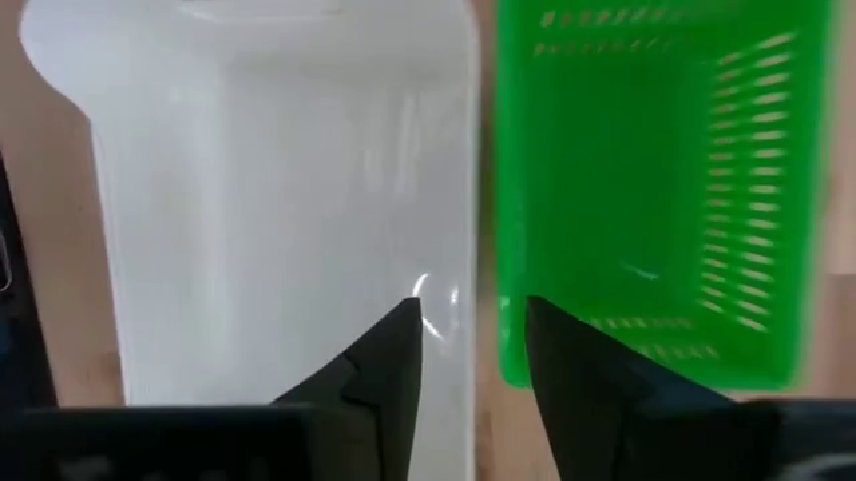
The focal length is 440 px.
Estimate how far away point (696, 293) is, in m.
0.217
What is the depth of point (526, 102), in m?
0.217
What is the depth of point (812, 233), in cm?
15.8
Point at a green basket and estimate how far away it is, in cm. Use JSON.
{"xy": [658, 92], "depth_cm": 21.0}
